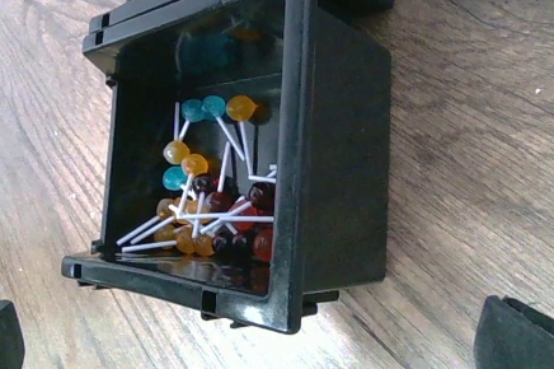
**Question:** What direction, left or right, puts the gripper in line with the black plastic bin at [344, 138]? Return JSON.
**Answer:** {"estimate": "right"}

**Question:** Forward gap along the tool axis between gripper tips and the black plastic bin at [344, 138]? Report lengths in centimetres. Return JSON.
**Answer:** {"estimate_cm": 9.7}

